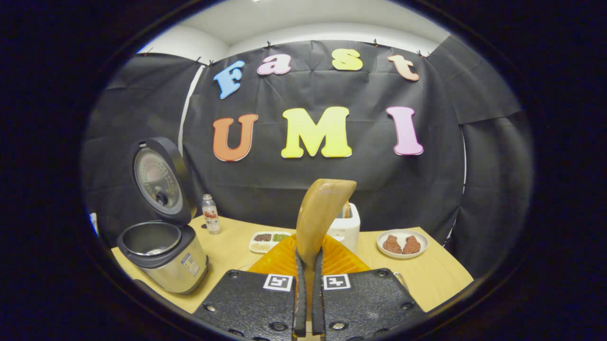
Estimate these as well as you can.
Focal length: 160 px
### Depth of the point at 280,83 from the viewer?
Depth: 0.757 meters.

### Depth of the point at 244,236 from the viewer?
Depth: 0.558 meters.

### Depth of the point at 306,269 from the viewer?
Depth: 0.087 meters.

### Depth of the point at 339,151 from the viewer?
Depth: 0.733 meters.

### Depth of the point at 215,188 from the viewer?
Depth: 0.812 meters.

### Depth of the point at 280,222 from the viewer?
Depth: 0.774 meters.

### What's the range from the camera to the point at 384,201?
The depth is 0.693 meters.

